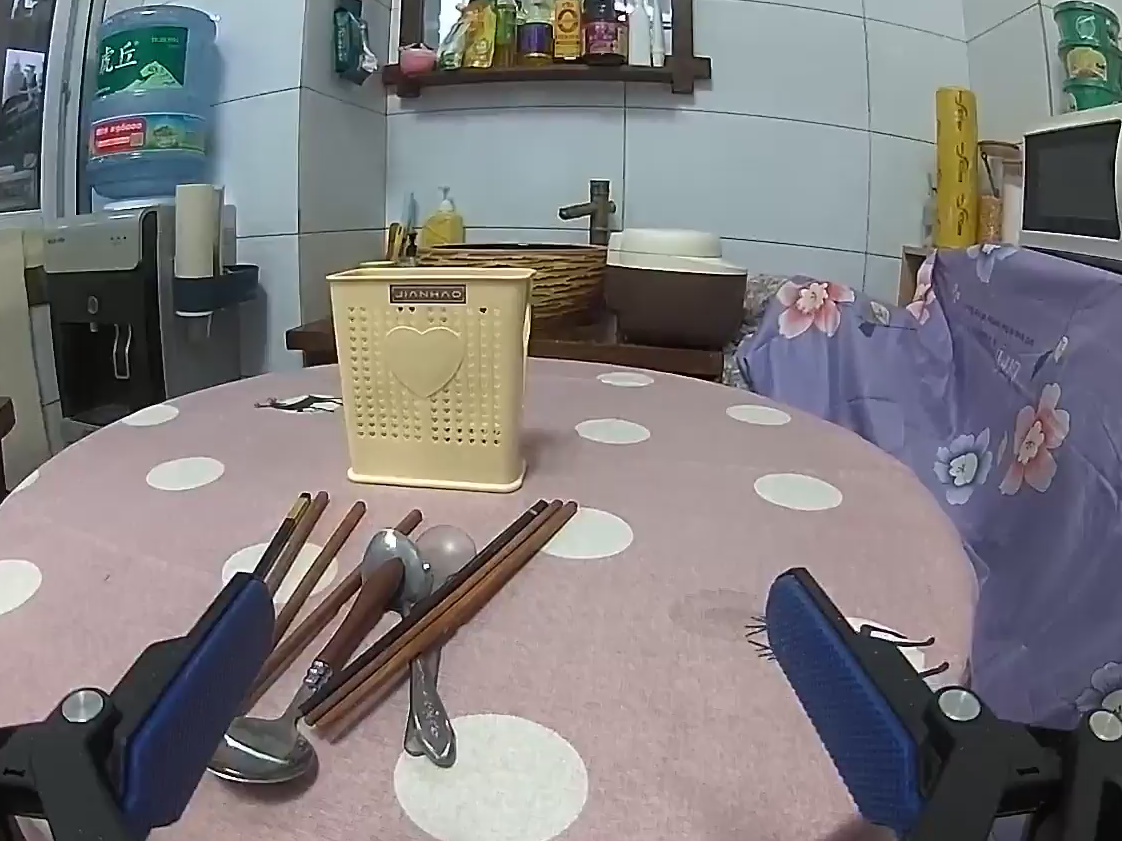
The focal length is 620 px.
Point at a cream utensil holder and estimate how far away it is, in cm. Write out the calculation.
Position in the image: (434, 381)
Edges: (341, 373), (523, 380)
Span in pixels = √((523 - 341)² + (380 - 373)²) = 182 px
Real span ≈ 13.1 cm
Distance from the camera = focal length × real span / span in pixels = 620 × 13.1 / 182 = 44.6 cm
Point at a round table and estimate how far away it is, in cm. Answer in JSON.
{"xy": [619, 806], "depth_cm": 18.0}
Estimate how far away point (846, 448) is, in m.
0.52
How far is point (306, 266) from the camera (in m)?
1.16
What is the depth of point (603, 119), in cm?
131.2
